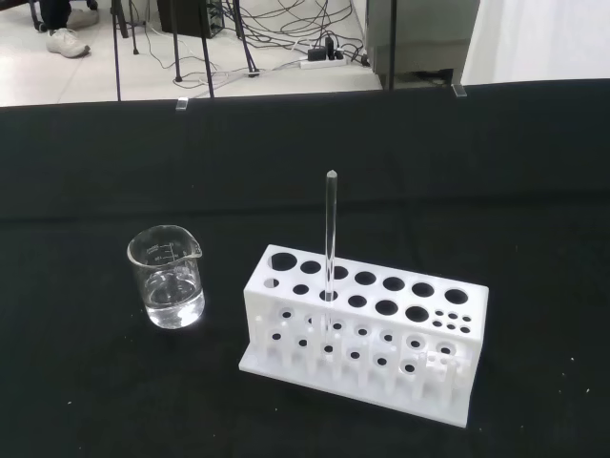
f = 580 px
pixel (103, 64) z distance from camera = 297.6cm
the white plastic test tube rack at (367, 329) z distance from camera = 54.7cm
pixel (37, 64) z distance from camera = 299.8cm
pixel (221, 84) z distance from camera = 278.6cm
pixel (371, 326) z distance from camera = 54.4cm
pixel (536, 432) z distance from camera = 54.2cm
